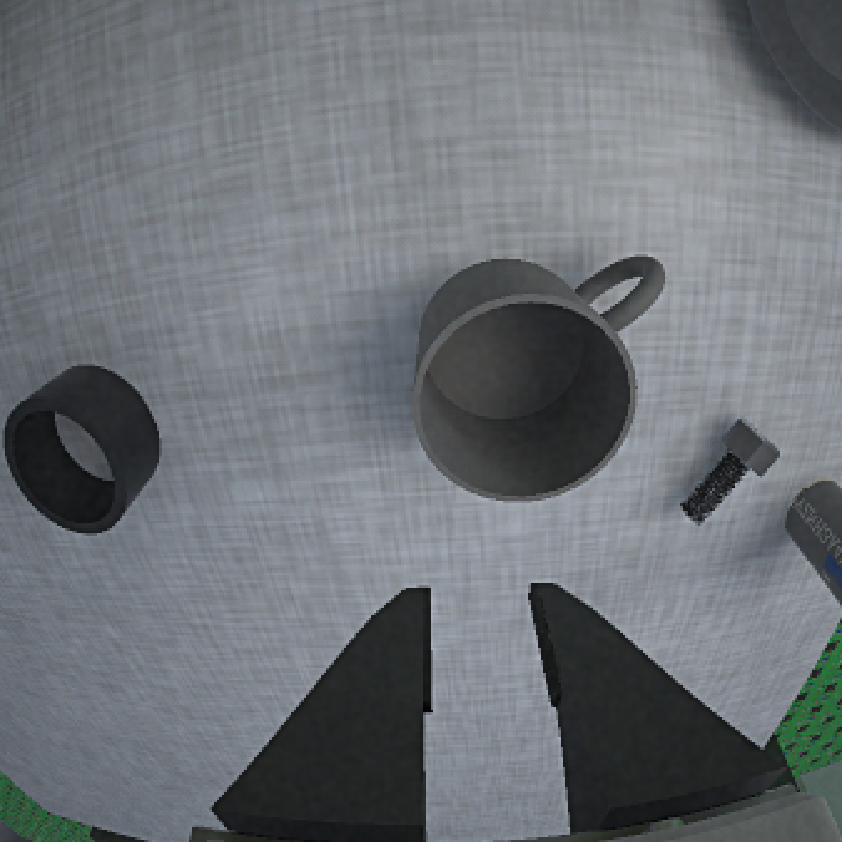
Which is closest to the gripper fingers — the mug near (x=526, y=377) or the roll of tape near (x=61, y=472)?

The mug

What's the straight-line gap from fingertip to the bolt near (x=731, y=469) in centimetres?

Around 24.7 cm

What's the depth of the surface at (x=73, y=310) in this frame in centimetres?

Around 26.2 cm

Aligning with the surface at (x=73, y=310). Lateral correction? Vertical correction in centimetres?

Left by 22.0 cm and up by 2.2 cm

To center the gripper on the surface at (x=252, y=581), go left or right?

Left

